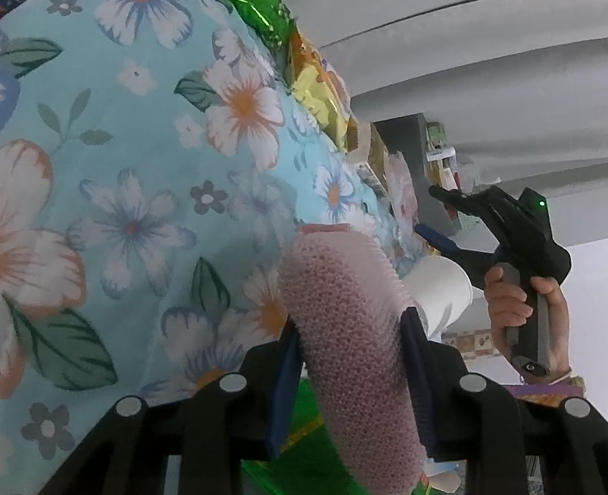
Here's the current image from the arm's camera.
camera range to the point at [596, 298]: 1.544 meters
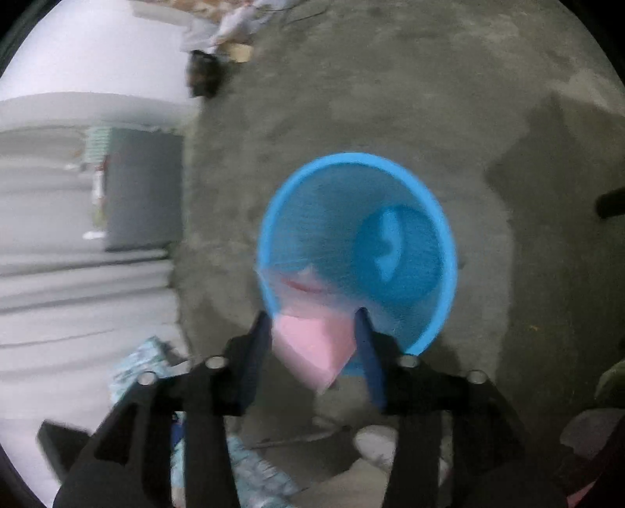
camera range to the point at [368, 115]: 0.417 meters
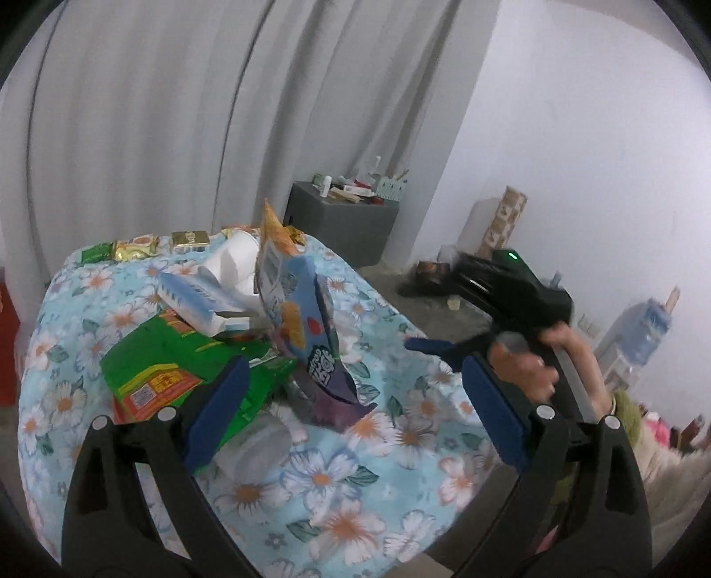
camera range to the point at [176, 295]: 0.263 meters
